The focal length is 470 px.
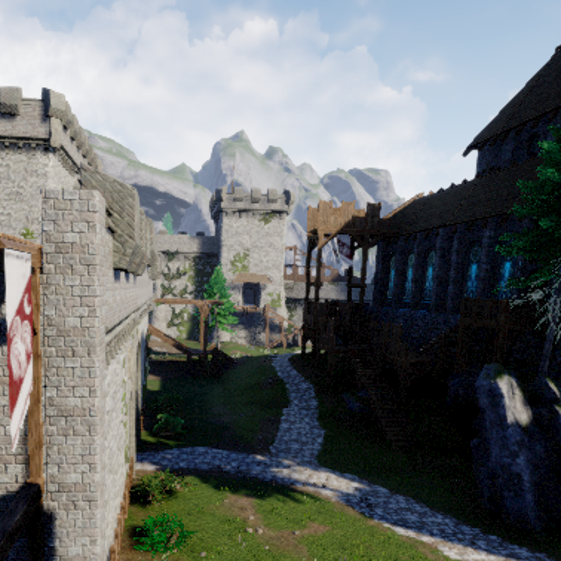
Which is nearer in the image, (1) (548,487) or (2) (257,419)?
(1) (548,487)

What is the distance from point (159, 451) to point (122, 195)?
18726 millimetres

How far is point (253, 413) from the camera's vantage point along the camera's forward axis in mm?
31827

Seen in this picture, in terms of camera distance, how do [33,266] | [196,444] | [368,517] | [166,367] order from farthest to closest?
[166,367] > [196,444] > [368,517] > [33,266]

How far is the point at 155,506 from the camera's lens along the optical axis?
1844cm

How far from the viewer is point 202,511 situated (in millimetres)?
18461

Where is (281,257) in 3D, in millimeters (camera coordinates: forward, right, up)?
(74381, -298, 3137)

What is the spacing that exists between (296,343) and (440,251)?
3993 cm

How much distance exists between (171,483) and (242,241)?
56176 millimetres

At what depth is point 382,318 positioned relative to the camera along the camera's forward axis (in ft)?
140

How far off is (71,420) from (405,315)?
33743mm

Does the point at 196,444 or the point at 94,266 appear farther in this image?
the point at 196,444

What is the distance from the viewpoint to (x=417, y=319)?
3711cm

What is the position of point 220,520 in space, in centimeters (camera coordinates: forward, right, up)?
(1787, -240, -968)

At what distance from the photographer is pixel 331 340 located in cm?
3540

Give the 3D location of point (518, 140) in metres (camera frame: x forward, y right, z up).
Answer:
(34.65, 14.75, 8.52)

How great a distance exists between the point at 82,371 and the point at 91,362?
0.24 metres

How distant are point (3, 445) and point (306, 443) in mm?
21935

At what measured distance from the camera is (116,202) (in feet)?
34.8

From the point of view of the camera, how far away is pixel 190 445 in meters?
26.4

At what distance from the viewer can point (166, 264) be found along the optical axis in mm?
72876

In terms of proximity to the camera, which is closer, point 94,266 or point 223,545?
point 94,266

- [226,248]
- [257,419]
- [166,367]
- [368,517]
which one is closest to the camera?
[368,517]
